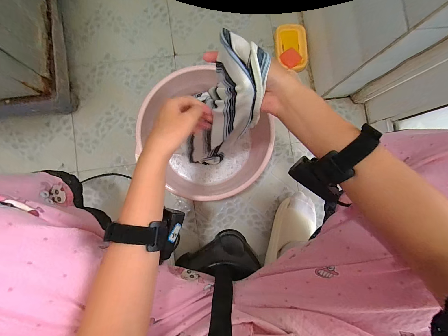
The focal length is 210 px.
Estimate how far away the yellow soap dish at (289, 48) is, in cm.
61.0
